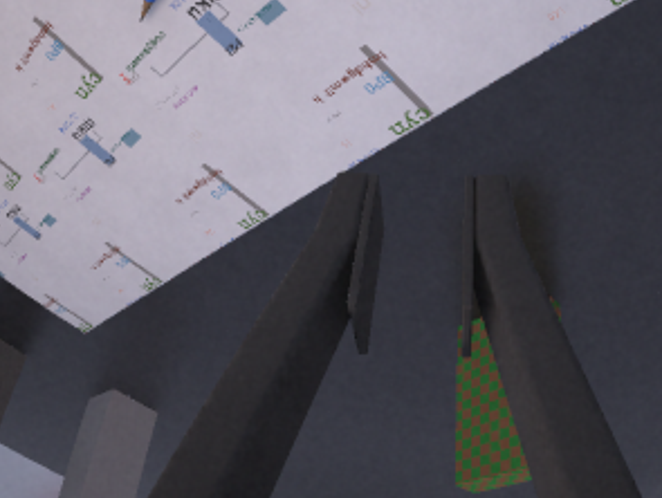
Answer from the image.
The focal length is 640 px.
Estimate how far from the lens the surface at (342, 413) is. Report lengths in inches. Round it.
Depth: 99in.
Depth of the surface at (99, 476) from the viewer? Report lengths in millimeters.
2512mm or so.
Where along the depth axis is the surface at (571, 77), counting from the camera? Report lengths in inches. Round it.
Maybe 46in.
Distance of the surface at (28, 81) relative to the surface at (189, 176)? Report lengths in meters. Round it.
Close to 0.19m.
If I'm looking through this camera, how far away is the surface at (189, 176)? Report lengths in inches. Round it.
It's 24in away.
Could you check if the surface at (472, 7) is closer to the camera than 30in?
yep
